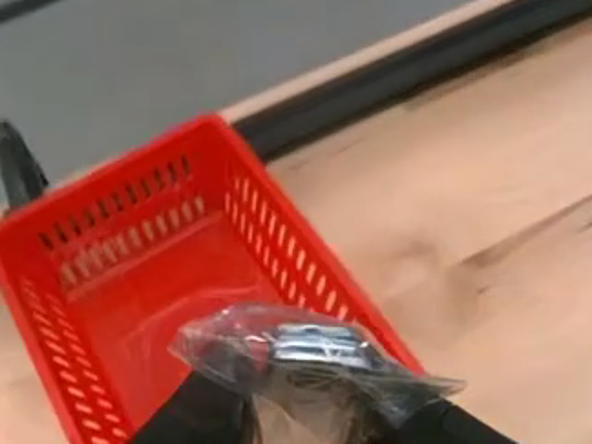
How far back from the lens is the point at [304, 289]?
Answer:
24.7cm
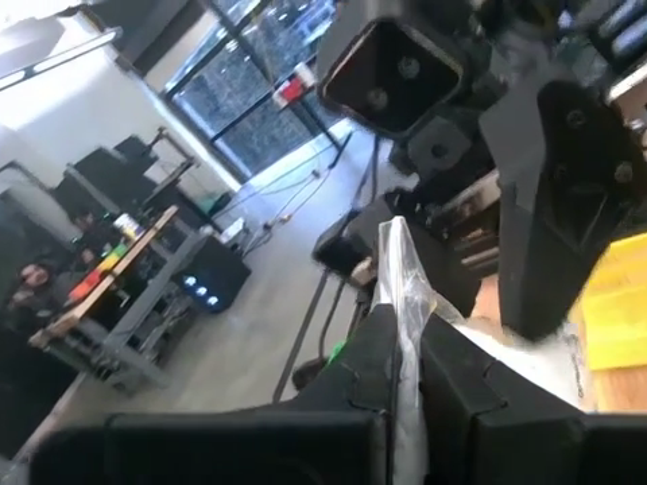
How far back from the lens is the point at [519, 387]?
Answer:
6.2cm
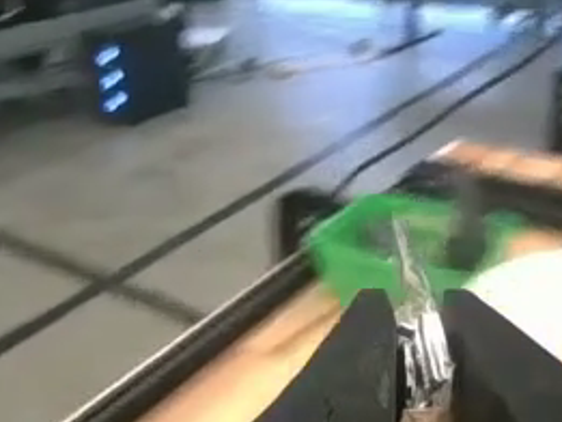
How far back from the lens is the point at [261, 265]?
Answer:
238.6cm
